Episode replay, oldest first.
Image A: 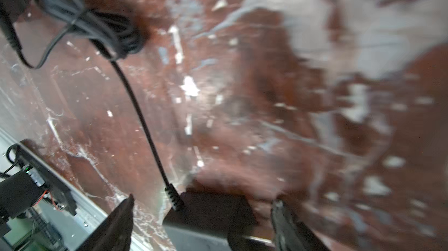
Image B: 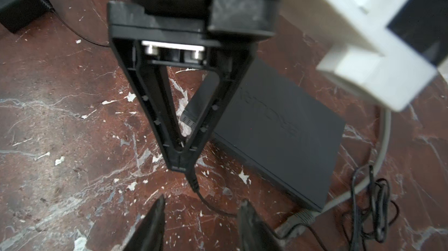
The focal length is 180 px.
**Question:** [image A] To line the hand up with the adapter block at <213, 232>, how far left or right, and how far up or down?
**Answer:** Translate 0.8 cm to the right and 1.1 cm down.

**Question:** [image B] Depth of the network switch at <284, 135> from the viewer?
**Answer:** It's roughly 18.8 cm from the lens.

